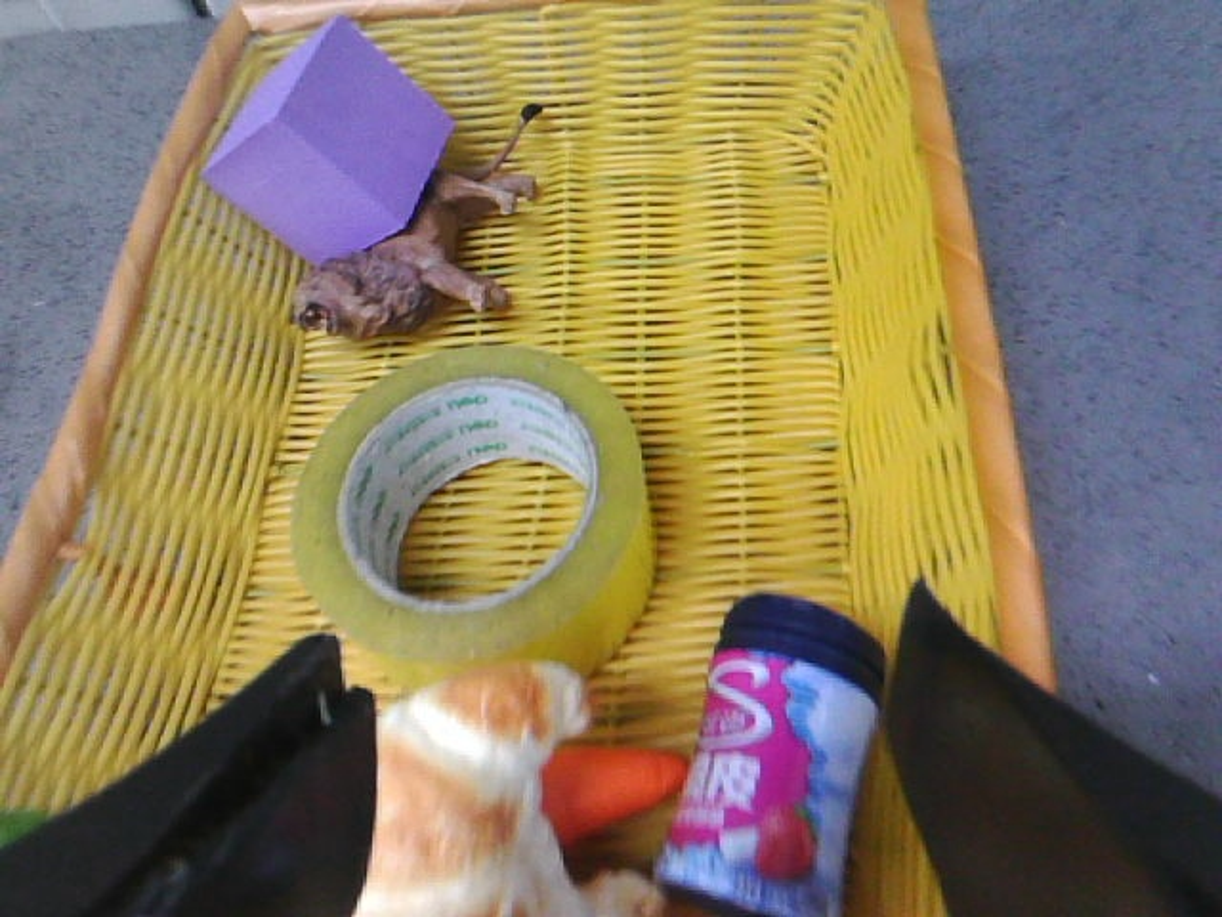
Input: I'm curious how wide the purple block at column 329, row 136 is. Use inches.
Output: About 3.1in across.
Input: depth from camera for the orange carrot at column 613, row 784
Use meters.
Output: Maybe 0.266m.
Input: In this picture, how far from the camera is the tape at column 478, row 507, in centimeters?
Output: Around 34.5cm.
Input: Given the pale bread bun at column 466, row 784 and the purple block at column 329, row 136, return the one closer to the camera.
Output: The pale bread bun is nearer the lens.
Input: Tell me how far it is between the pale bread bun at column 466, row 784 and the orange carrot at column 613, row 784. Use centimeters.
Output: roughly 6.5cm
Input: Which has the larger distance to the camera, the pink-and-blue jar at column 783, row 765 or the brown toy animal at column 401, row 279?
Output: The brown toy animal.
